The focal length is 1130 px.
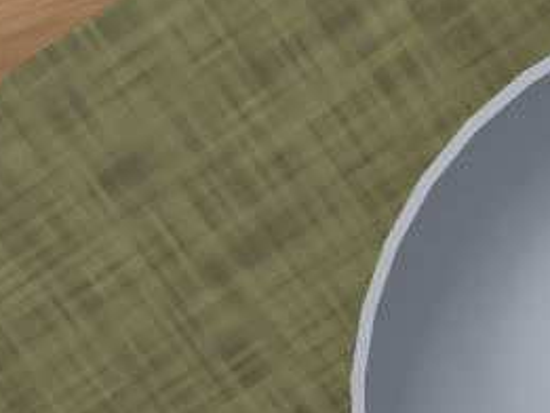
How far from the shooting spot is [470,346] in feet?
0.904

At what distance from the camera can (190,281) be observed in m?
0.294

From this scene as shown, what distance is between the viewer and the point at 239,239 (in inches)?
11.46

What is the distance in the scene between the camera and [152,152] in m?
0.291

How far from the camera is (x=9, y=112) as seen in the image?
294 mm

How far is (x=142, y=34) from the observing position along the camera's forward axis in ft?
0.945

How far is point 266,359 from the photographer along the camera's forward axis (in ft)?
0.964
